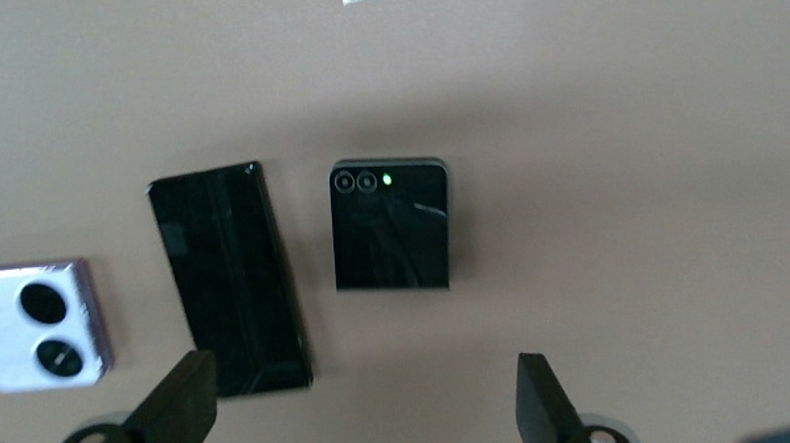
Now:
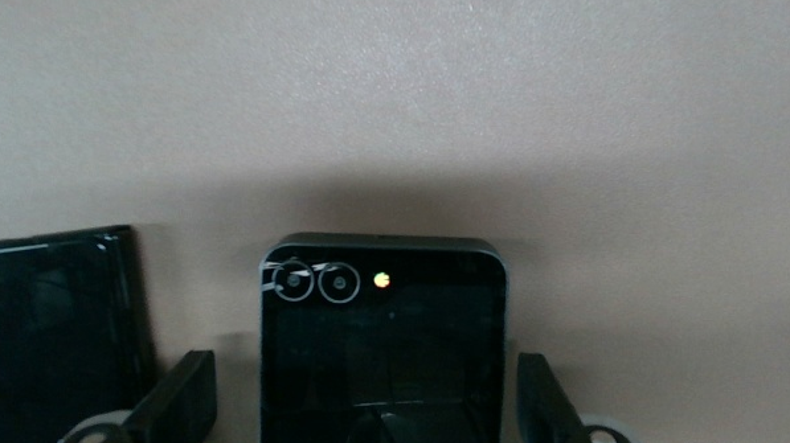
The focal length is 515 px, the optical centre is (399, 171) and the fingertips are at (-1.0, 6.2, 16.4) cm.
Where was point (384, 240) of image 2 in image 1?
[386, 160]
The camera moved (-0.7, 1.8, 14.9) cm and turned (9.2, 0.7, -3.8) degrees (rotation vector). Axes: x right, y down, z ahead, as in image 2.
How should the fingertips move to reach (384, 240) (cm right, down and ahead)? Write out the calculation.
Match in image 1: (386, 160)
Lens distortion: small
Corrected for the turn = (386, 160) rotated by (-9.2, -0.7, 3.8) degrees = (378, 242)
Shift in x = 378 - 384 = -6 px, too small to triangulate
Depth by eye ~ 15.2 cm
Right of the camera = (x - centre x) * depth / focal length = (384 - 399) * 15.2 / 515 = -0.4 cm
Down from the camera = (y - centre y) * depth / focal length = (240 - 171) * 15.2 / 515 = 2.0 cm
Offset = (right, down, depth) - fingertips = (-0.4, 2.0, 15.2) - (-1.0, 6.2, 16.4) = (0.6, -4.2, -1.2) cm
Would the fingertips close on that exact spot? no
